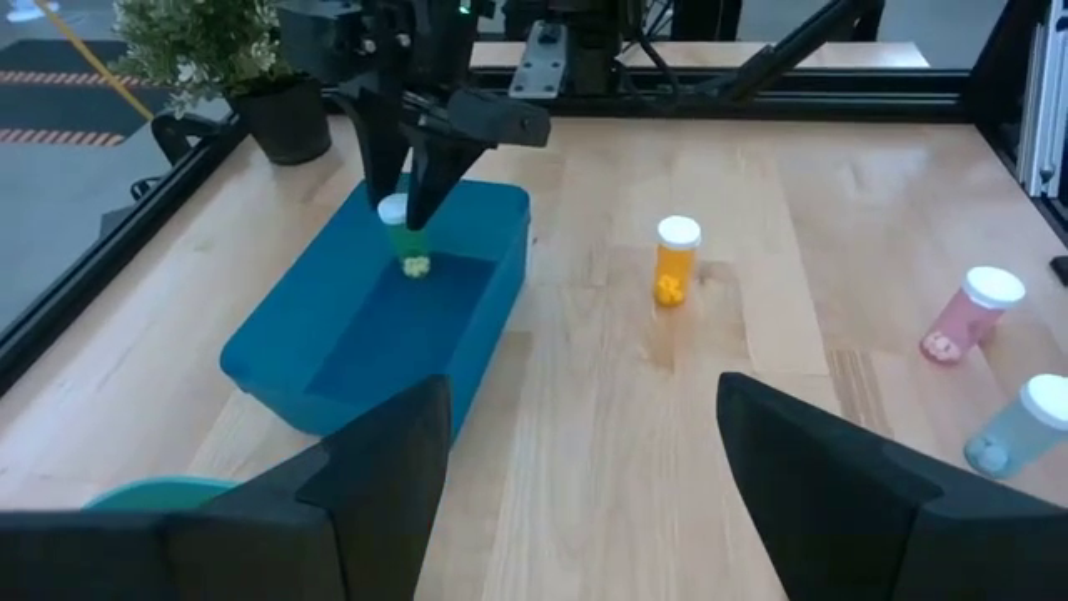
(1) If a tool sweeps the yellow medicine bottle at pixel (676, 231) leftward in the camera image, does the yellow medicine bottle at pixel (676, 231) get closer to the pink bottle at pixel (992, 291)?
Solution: no
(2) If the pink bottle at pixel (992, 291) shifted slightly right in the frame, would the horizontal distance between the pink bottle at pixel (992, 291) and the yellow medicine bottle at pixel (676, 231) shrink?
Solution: no
